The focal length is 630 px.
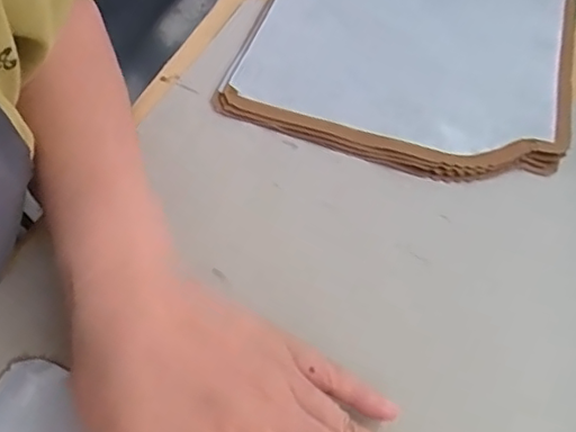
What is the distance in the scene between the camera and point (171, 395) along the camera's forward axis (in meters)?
0.24

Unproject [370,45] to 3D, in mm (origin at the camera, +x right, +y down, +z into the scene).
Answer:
(59, -123, 457)

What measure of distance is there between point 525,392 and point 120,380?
202 millimetres

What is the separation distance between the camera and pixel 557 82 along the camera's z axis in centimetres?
45.1

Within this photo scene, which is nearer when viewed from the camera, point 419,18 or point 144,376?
point 144,376

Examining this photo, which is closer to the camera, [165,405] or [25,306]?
[165,405]

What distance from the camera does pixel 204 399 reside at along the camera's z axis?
0.24 meters

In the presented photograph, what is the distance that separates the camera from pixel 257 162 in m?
0.39

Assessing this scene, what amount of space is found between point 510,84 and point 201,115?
20.6cm

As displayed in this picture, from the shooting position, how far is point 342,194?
383mm

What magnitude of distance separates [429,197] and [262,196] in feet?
0.32

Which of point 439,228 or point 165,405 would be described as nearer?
point 165,405

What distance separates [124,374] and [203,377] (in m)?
0.03

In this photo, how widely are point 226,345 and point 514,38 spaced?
1.089 feet

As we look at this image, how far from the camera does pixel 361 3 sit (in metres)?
0.48

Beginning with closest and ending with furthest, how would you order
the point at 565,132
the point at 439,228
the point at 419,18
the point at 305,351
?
the point at 305,351 < the point at 439,228 < the point at 565,132 < the point at 419,18

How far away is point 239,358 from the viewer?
0.26 m

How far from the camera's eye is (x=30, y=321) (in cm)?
29.2

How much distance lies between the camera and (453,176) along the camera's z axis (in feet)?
1.30

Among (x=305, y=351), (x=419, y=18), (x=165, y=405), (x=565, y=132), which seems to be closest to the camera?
(x=165, y=405)

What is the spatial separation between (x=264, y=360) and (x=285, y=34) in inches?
11.00

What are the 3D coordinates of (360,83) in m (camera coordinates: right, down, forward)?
(0.048, -0.089, 0.429)

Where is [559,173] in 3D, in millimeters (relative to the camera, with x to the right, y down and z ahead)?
(164, -27, 407)
